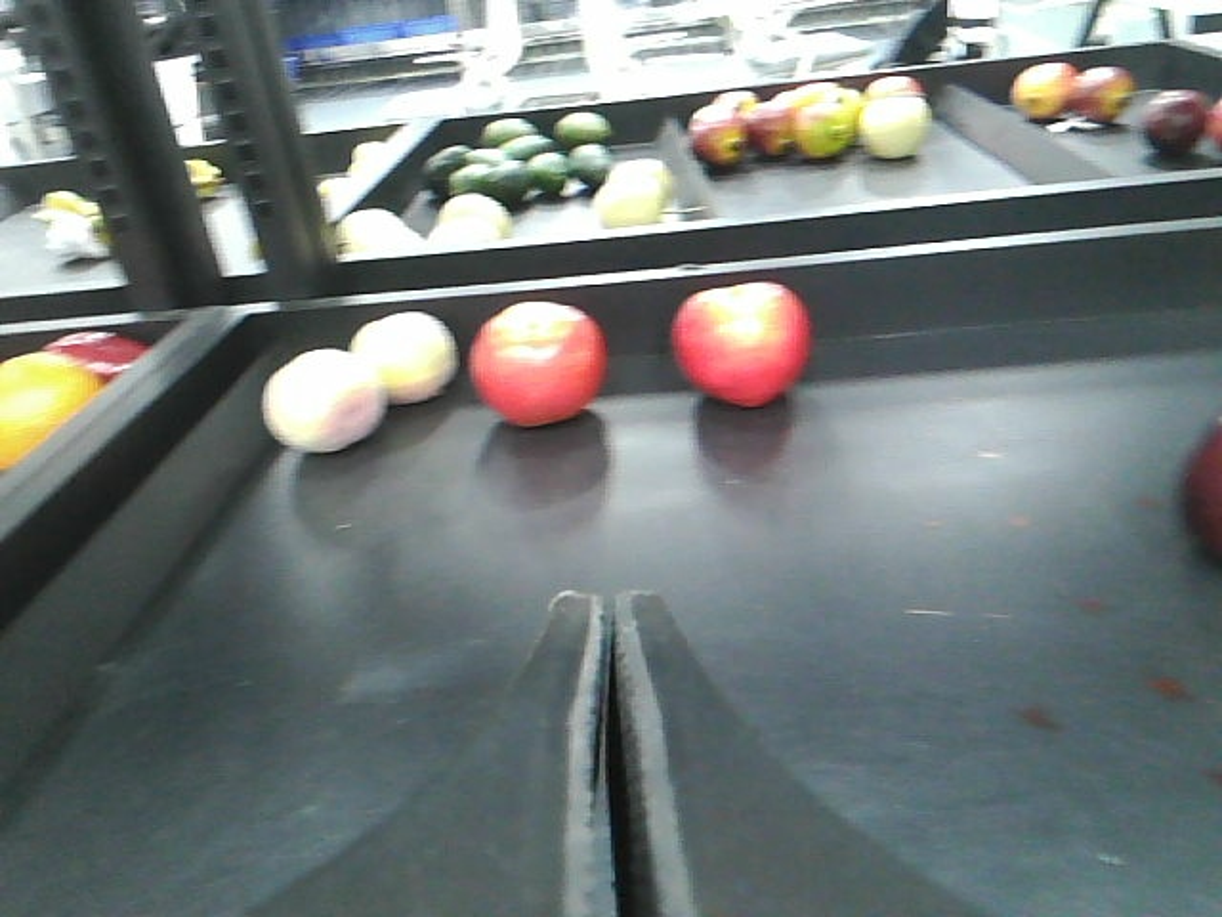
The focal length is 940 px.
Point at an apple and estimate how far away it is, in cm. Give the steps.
Location: (739, 339)
Opposite edges: (676, 357), (811, 334)
Span in pixels = sqrt((811 - 676)^2 + (357 - 334)^2) = 137 px
True span ≈ 10.3 cm
Depth = focal length * true span / span in pixels = 940 * 10.3 / 137 = 70.7 cm
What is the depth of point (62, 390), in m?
0.72
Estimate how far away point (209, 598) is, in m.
0.58
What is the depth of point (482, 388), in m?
0.72
